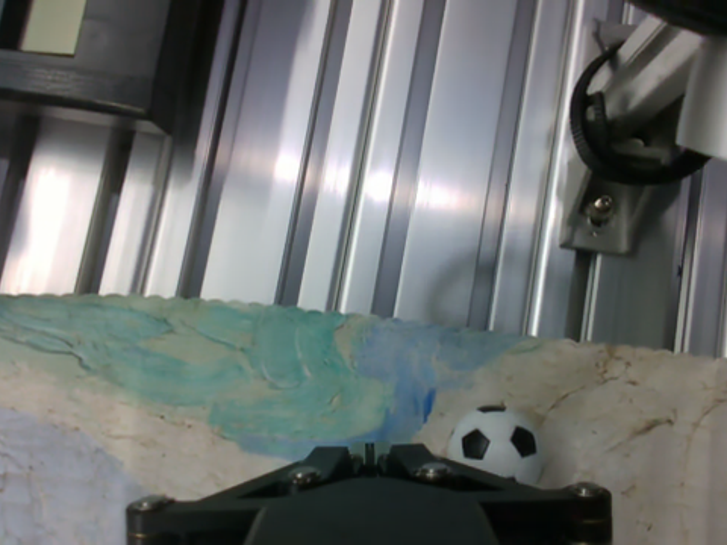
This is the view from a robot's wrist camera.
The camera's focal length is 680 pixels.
Operator: What's the distance to the point at 641,362 from the camera position (metres)? No need to be exact.
Robot: 0.27 metres.
Operator: What's the camera's distance to the pale painted cloth at 90,409 (metres)? No need to be exact.
Robot: 0.27 metres.
Operator: The soccer ball at 494,444 to the pale painted cloth at 90,409, how far (metres)? No need to be exact.
Robot: 0.16 metres.
Operator: Distance from the point at 499,64 to the point at 127,398 (metres)? No need to be exact.
Robot: 0.20 metres.
